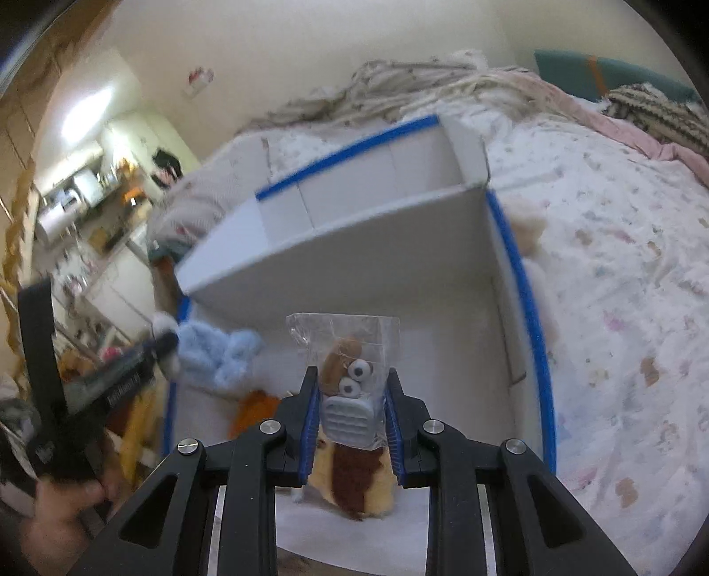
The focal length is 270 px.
Where along the depth axis is the spot at (234, 394), counting from the camera?
A) 20.3cm B) 31.8cm
-> B
How far away does the bagged plush at pixel (346, 390) sit from the point where this was shot?
A) 15.3cm B) 10.9cm C) 21.6cm D) 7.7cm
-> B
Camera-to-spot at (325, 506) range?
A) 20.8cm B) 196.0cm C) 44.0cm D) 92.9cm
-> A
Guess how far the spot at (311, 225) is from the lens.
A) 44.0cm B) 94.7cm
-> A
Guess how far the spot at (412, 325) is from the lens.
A) 17.4cm B) 11.1cm C) 7.0cm D) 27.4cm
-> D
